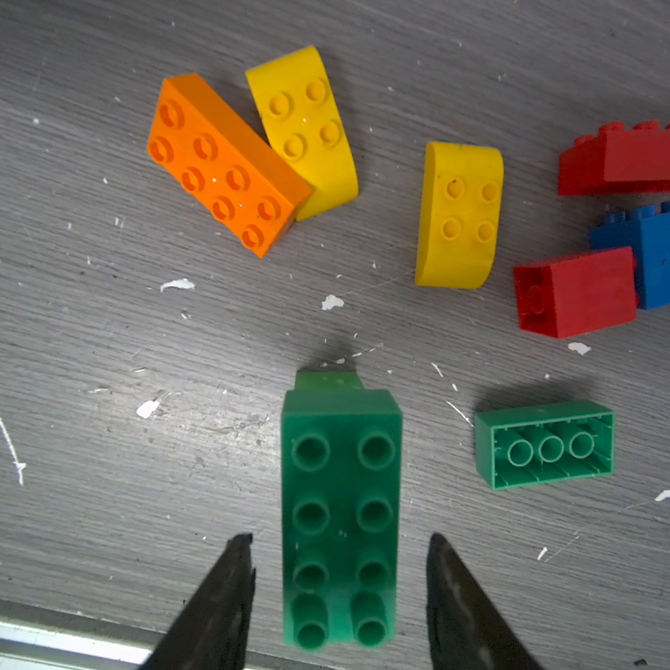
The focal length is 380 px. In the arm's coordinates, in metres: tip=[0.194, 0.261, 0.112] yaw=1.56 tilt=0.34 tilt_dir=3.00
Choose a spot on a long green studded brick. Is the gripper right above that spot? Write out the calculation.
Long green studded brick: at (340, 463)
Going straight down, the gripper lands at: (348, 552)
Gap right in the image ≈ -0.002 m
Gap up in the image ≈ 0.025 m
Image right, in the arm's axes = (cos(yaw), sin(yaw)) = (cos(1.56), sin(1.56)) = (0.011, 1.000)
Image up, in the arm's axes = (-sin(yaw), cos(yaw)) = (-1.000, 0.011)
Move = gap right × image right + gap up × image up = -0.002 × (0.011, 1.000) + 0.025 × (-1.000, 0.011) = (-0.025, -0.002) m
Target = tip + move = (0.194, 0.261) + (-0.025, -0.002) = (0.169, 0.259) m
Length of the move = √((-0.025)² + (-0.002)²) = 0.025 m
Lined up (within 0.02 m)? 0.025 ≥ 0.02, so no
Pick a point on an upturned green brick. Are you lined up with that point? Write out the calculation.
Upturned green brick: at (545, 444)
Going straight down, the gripper lands at: (348, 552)
Gap right in the image ≈ 0.106 m
Gap up in the image ≈ -0.011 m (as if seen from straight overhead; perspective puts the point's pixel above the landing spot)
Image right, in the arm's axes = (cos(yaw), sin(yaw)) = (cos(1.56), sin(1.56)) = (0.011, 1.000)
Image up, in the arm's axes = (-sin(yaw), cos(yaw)) = (-1.000, 0.011)
Move = gap right × image right + gap up × image up = 0.106 × (0.011, 1.000) + (-0.011) × (-1.000, 0.011) = (0.012, 0.106) m
Target = tip + move = (0.194, 0.261) + (0.012, 0.106) = (0.206, 0.367) m
Length of the move = √(0.012² + 0.106²) = 0.107 m
Lined up (within 0.02 m)? 0.107 ≥ 0.02, so no
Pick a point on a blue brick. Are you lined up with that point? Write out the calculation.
Blue brick: at (664, 258)
Going straight down, the gripper lands at: (348, 552)
Gap right in the image ≈ 0.142 m
Gap up in the image ≈ 0.076 m
Image right, in the arm's axes = (cos(yaw), sin(yaw)) = (cos(1.56), sin(1.56)) = (0.011, 1.000)
Image up, in the arm's axes = (-sin(yaw), cos(yaw)) = (-1.000, 0.011)
Move = gap right × image right + gap up × image up = 0.142 × (0.011, 1.000) + 0.076 × (-1.000, 0.011) = (-0.074, 0.143) m
Target = tip + move = (0.194, 0.261) + (-0.074, 0.143) = (0.120, 0.404) m
Length of the move = √((-0.074)² + 0.143²) = 0.161 m
Lined up (within 0.02 m)? 0.161 ≥ 0.02, so no
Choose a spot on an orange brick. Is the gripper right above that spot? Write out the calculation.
Orange brick: at (224, 167)
Going straight down, the gripper lands at: (348, 552)
Gap right in the image ≈ -0.047 m
Gap up in the image ≈ 0.105 m
Image right, in the arm's axes = (cos(yaw), sin(yaw)) = (cos(1.56), sin(1.56)) = (0.011, 1.000)
Image up, in the arm's axes = (-sin(yaw), cos(yaw)) = (-1.000, 0.011)
Move = gap right × image right + gap up × image up = -0.047 × (0.011, 1.000) + 0.105 × (-1.000, 0.011) = (-0.106, -0.046) m
Target = tip + move = (0.194, 0.261) + (-0.106, -0.046) = (0.088, 0.215) m
Length of the move = √((-0.106)² + (-0.046)²) = 0.116 m
Lined up (within 0.02 m)? 0.116 ≥ 0.02, so no
